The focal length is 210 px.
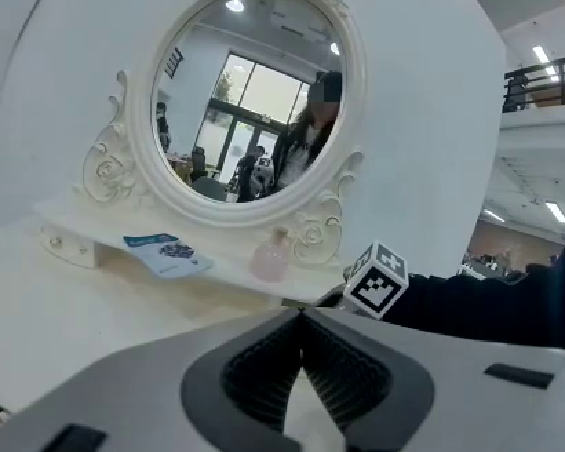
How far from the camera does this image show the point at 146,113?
0.40m

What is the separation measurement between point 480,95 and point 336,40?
0.60m

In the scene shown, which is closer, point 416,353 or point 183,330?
point 416,353

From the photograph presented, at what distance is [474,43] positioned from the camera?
409 millimetres

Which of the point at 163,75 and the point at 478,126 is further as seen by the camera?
the point at 478,126

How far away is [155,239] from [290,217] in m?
0.30

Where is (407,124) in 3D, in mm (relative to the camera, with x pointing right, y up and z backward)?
(346, 281, -476)

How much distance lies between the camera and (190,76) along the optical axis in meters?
0.41

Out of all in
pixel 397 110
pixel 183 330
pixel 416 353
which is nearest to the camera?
pixel 416 353

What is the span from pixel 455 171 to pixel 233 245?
72.5cm

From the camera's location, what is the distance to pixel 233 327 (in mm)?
86

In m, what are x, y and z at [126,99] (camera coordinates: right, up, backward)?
(-0.361, 0.271, -0.366)

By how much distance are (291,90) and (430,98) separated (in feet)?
1.40

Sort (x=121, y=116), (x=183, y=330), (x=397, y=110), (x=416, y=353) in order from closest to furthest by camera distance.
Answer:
(x=416, y=353) < (x=183, y=330) < (x=121, y=116) < (x=397, y=110)

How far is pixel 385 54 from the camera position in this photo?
0.41m

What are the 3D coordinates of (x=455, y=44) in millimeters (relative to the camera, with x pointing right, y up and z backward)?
(581, 616, -408)

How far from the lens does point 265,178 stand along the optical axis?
487 millimetres

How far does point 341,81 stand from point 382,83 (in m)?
0.13

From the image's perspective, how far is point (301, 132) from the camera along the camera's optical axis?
463mm

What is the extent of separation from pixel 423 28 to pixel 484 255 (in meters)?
5.77

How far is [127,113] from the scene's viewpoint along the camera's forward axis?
37.7cm

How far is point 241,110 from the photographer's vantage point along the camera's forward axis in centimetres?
44.7

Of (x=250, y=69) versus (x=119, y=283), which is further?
(x=250, y=69)
